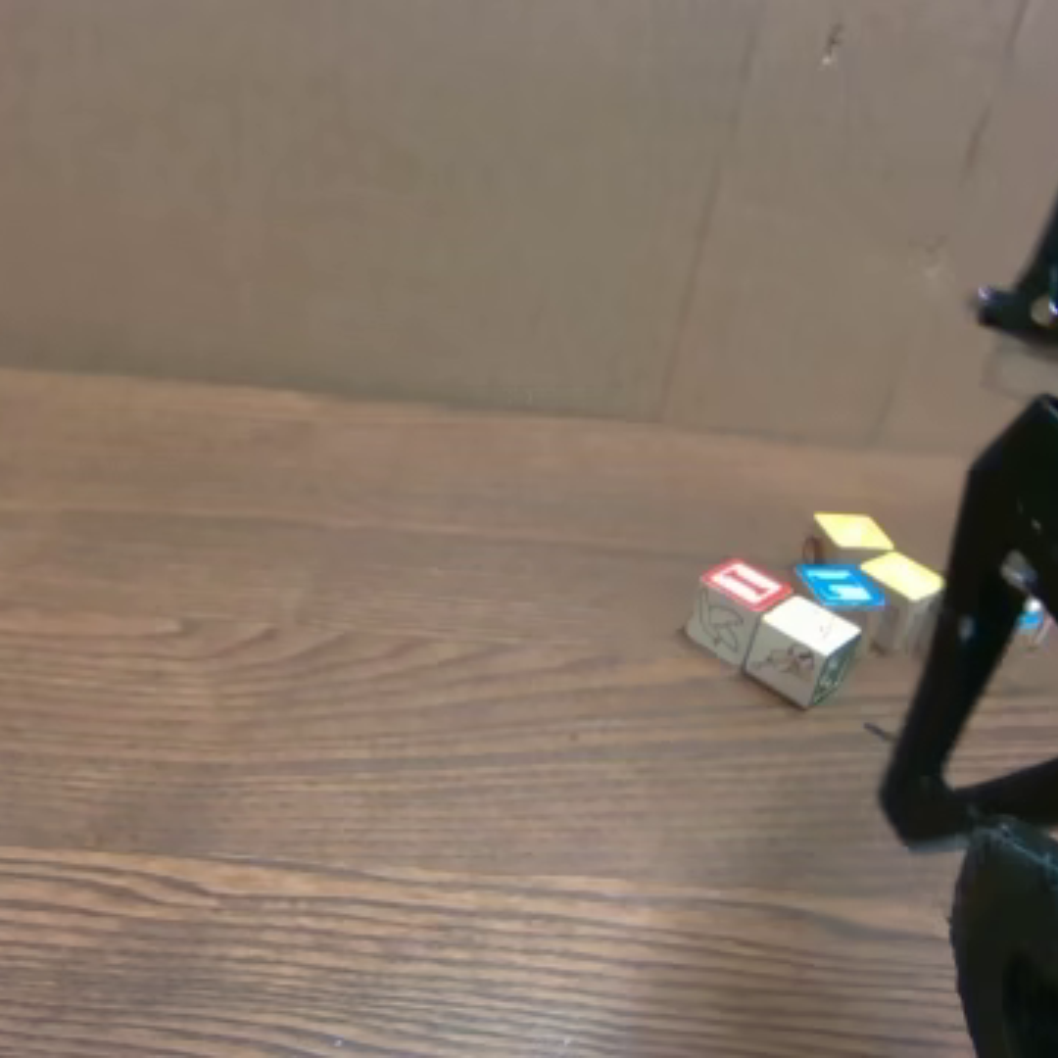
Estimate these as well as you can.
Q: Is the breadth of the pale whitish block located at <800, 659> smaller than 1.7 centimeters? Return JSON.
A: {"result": false}
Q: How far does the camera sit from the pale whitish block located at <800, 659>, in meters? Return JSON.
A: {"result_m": 0.380}
